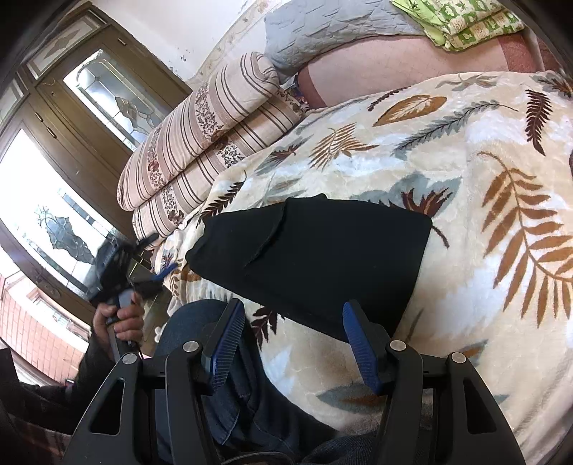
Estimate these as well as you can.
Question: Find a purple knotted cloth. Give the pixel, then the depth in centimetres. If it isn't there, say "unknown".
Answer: unknown

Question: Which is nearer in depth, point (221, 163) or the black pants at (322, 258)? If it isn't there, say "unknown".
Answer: The black pants at (322, 258)

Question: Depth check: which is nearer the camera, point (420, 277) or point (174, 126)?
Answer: Point (420, 277)

